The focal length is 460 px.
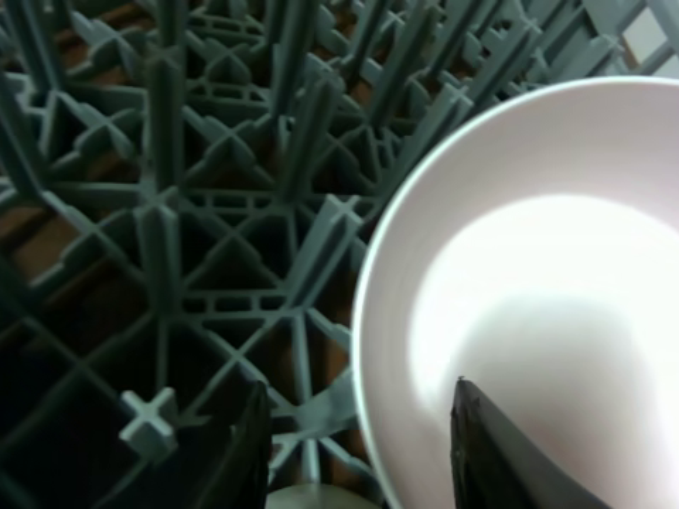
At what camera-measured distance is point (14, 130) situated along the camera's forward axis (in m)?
0.164

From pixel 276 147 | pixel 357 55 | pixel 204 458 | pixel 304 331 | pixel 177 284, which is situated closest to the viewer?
pixel 204 458

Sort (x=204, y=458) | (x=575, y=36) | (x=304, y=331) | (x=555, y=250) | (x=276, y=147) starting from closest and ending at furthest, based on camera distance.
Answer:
(x=204, y=458)
(x=555, y=250)
(x=304, y=331)
(x=276, y=147)
(x=575, y=36)

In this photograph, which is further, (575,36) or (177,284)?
(575,36)

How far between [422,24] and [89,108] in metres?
0.155

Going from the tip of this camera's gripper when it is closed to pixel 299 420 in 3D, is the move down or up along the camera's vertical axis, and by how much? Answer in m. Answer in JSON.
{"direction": "down", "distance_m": 0.031}

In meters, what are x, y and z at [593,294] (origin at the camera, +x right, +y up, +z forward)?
(0.074, -0.012, 0.131)

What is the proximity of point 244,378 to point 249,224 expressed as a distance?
0.221 ft

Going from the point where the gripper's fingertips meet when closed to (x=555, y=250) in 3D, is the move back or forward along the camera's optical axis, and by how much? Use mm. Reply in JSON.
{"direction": "forward", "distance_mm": 34}

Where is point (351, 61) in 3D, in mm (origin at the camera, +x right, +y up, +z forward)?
(8, 118, 280)

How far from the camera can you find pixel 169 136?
173 mm

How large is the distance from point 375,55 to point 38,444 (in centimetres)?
26.5

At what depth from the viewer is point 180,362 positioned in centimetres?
18.2

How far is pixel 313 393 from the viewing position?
0.641 feet

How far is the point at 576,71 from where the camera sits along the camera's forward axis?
306 mm

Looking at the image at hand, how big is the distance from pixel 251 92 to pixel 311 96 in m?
0.096

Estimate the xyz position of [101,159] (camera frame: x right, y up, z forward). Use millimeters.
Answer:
(-108, 43, 210)

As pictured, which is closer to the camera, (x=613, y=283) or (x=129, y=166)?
(x=613, y=283)

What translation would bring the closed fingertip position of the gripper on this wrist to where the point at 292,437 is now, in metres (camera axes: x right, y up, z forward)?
(-0.021, -0.036, 0.082)

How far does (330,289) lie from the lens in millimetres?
221

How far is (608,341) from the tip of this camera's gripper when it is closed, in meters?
0.084

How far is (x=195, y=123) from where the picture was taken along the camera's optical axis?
23.1cm

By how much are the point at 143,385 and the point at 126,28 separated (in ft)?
0.576

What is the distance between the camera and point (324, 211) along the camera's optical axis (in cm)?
14.3

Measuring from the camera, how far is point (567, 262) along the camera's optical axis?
13.0cm

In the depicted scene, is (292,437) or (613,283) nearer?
(613,283)

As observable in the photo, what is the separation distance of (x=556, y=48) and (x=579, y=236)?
0.881ft
